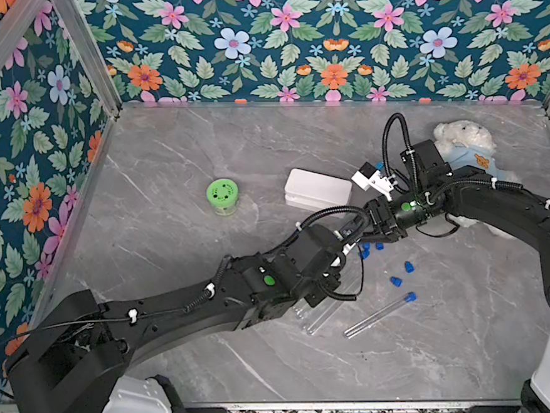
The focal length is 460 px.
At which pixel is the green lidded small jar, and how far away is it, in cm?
(222, 194), 99.3 cm
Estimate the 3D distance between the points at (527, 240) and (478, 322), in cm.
37.8
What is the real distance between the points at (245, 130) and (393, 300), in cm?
55.0
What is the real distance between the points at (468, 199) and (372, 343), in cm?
34.9
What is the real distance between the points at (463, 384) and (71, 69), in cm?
106.2
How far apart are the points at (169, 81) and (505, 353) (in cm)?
99.0
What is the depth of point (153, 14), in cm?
105.0
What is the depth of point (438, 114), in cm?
122.3
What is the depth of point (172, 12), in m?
1.05
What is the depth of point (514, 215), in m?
0.59
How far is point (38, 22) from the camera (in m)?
0.95
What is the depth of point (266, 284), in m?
0.60
